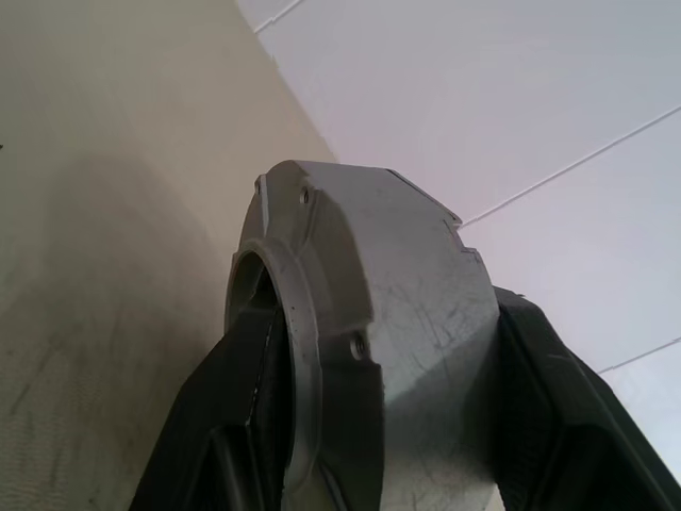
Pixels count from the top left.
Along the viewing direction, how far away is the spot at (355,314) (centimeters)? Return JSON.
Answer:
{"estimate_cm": 6.8}
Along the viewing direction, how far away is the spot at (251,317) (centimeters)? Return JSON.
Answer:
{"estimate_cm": 7.5}
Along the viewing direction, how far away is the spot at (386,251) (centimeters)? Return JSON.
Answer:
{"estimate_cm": 7.2}
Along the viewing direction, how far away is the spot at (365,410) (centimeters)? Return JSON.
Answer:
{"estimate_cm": 6.5}
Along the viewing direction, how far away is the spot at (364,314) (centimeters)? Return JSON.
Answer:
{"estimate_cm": 6.7}
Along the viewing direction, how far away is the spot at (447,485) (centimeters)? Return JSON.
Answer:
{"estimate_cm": 6.8}
